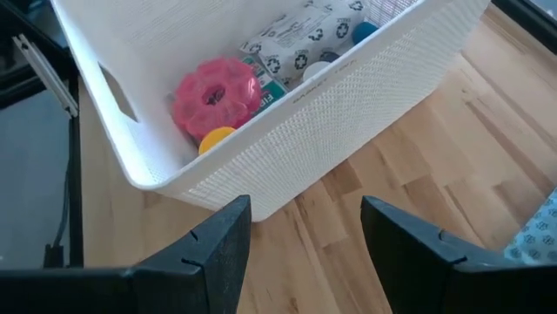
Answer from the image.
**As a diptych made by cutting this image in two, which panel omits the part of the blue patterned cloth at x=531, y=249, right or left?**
left

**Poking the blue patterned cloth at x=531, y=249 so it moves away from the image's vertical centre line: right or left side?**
left

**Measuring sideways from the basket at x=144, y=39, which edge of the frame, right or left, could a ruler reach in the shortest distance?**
left

